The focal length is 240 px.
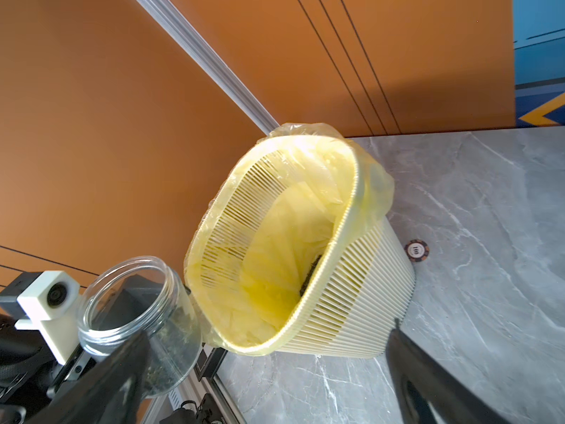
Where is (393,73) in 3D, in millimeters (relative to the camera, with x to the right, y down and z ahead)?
(222, -260, 487)

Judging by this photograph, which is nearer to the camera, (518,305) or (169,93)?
(518,305)

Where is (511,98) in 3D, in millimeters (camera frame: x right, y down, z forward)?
(390, -183, 429)

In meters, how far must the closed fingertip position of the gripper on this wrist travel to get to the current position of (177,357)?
0.175

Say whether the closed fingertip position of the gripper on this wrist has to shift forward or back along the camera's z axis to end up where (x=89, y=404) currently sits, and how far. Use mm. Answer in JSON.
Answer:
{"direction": "back", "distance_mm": 34}

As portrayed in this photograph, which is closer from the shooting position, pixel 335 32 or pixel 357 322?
pixel 357 322

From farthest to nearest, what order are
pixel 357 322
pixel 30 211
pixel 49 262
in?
1. pixel 49 262
2. pixel 30 211
3. pixel 357 322

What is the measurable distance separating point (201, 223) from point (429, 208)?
0.432 meters

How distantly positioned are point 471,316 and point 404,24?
0.444 meters

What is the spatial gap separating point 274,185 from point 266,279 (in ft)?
0.568

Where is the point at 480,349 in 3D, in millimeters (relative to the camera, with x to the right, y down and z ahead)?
(277, 181, 357)

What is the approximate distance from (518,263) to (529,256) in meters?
0.015

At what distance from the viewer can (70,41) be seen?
486 millimetres

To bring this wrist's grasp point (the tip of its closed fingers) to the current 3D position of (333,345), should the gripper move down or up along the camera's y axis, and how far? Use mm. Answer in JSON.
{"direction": "down", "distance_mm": 102}

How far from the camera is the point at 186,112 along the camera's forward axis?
674 millimetres

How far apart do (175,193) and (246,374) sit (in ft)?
1.602

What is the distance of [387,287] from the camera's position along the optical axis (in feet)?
1.148

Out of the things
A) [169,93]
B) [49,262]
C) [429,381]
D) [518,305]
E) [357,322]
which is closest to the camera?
[429,381]

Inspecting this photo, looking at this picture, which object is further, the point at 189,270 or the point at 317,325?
the point at 189,270

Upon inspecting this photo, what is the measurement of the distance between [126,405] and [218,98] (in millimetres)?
775

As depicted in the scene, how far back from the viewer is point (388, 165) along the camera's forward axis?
0.581m

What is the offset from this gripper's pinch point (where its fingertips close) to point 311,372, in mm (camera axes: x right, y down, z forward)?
(62, 249, 388)

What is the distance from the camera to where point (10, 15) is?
42.4cm

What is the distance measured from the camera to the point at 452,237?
436 mm

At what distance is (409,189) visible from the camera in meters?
0.524

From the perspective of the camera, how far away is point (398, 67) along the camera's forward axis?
1.554 ft

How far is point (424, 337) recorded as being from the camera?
401mm
